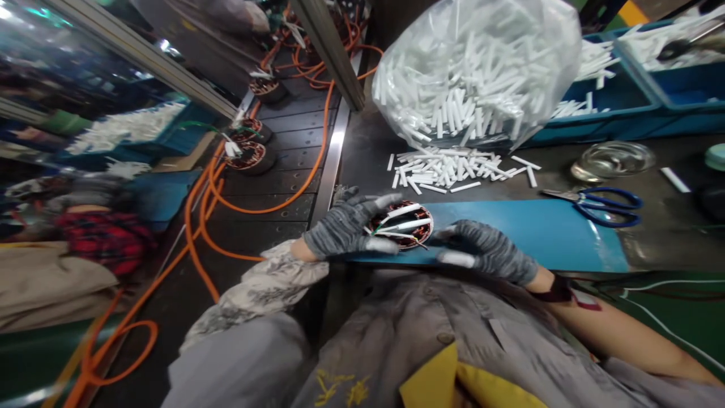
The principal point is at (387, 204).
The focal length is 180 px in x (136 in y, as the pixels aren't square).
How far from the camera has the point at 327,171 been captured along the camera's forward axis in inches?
19.15

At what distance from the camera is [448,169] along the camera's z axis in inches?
14.66

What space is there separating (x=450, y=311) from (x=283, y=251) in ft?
0.909

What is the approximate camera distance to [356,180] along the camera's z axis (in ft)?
1.482

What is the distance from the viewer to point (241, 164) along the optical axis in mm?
513

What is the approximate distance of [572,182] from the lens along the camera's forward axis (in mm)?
348

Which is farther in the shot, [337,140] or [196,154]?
[196,154]

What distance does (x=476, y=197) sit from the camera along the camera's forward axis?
364mm

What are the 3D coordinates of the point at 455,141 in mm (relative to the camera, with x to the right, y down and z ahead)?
(134, -166, 350)

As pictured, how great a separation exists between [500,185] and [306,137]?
58.7 cm

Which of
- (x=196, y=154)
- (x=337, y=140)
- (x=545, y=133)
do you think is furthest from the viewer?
(x=196, y=154)

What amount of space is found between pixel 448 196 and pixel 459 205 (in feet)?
0.118

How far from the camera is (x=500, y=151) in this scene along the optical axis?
0.390m

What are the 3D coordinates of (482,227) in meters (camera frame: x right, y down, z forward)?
(0.135, 0.043, 0.251)

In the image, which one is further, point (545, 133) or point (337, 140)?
point (337, 140)

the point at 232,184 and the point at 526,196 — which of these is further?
the point at 232,184

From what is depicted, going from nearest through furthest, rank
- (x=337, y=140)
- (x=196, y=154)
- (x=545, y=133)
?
(x=545, y=133)
(x=337, y=140)
(x=196, y=154)

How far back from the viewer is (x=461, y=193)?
373 millimetres

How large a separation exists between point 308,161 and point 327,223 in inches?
14.78

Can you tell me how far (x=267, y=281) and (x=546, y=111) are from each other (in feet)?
1.695

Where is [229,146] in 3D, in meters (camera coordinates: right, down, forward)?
(-0.425, -0.209, 0.476)

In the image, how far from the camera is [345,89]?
1.574ft

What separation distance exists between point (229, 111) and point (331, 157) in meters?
0.567
